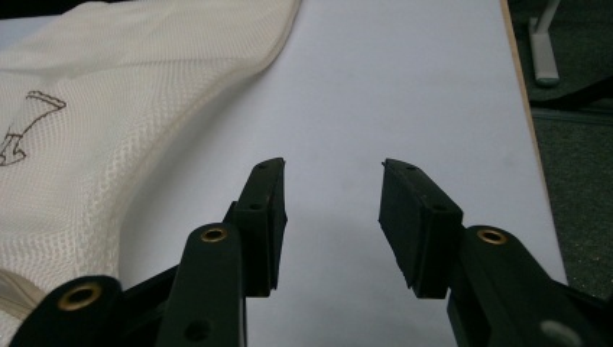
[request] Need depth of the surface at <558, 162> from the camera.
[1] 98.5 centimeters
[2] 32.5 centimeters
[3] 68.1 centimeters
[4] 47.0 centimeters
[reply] [1]
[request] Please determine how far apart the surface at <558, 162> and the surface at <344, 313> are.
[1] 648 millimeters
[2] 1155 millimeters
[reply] [2]
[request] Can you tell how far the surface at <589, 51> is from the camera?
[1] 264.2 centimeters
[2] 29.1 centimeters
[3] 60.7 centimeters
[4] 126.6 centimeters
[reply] [4]
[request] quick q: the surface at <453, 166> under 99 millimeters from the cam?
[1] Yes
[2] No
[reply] [2]
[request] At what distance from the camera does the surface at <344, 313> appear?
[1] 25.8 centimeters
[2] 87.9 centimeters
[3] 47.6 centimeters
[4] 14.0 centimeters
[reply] [4]
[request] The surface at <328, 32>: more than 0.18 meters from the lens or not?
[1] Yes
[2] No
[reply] [1]
